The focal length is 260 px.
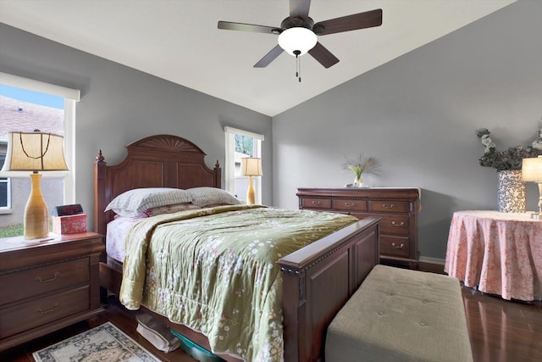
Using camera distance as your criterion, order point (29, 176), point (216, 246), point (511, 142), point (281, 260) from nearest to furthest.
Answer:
point (281, 260) → point (216, 246) → point (29, 176) → point (511, 142)

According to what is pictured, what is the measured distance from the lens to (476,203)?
3.40 metres

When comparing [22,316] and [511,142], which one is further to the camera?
[511,142]

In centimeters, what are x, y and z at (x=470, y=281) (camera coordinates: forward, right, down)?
(267, 204, 103)

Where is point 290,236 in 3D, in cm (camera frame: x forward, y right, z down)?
(150, 11, 32)

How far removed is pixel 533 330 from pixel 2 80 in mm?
4617

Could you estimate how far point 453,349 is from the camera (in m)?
1.09

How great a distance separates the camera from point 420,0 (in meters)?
2.80

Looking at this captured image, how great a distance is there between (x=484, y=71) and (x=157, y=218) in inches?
166

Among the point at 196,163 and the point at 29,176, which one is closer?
the point at 29,176

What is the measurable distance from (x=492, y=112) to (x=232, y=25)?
3373mm

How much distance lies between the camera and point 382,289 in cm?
165

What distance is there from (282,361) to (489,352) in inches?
63.4

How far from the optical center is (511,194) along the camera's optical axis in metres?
2.97

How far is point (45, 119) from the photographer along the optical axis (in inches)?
96.3

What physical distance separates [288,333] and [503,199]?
3273 millimetres

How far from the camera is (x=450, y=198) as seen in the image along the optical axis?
3.56 m

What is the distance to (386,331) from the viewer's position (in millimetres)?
1203

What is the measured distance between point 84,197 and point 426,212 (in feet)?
13.9

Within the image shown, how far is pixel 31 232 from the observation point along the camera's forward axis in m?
1.98

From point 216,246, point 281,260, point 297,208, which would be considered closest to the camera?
point 281,260

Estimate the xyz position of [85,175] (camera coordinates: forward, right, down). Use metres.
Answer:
(2.63, -1.87, -0.05)

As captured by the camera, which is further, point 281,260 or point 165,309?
point 165,309
